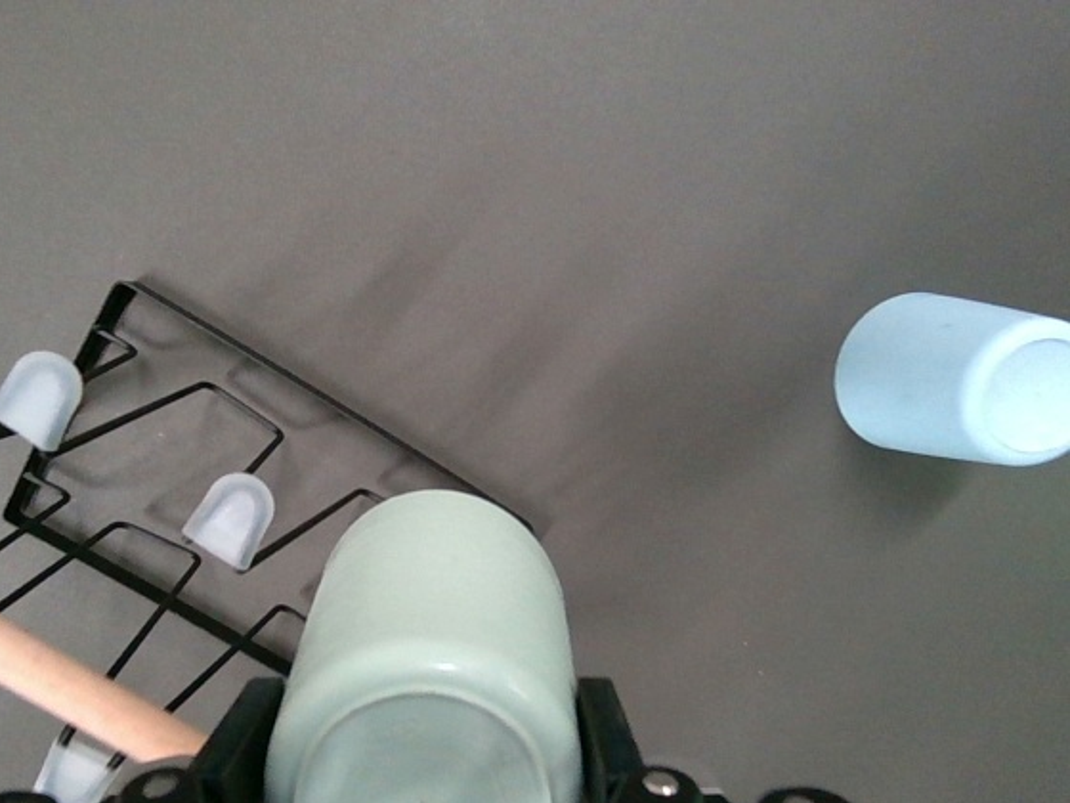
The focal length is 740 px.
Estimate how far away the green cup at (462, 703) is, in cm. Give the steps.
Physical span ≈ 5.2 cm
Edges: (281, 703), (576, 703)
Apparent span = 576 - 281 = 295 px
Depth = focal length × physical span / apparent span = 740 × 5.2 / 295 = 13.0 cm
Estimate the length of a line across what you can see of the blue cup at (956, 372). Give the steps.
Physical span ≈ 6.7 cm
Edges: (945, 458), (966, 301)
Apparent span = √((966 - 945)² + (458 - 301)²) = 158 px
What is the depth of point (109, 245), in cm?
33.7
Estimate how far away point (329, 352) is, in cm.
35.0
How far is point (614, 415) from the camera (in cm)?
36.0
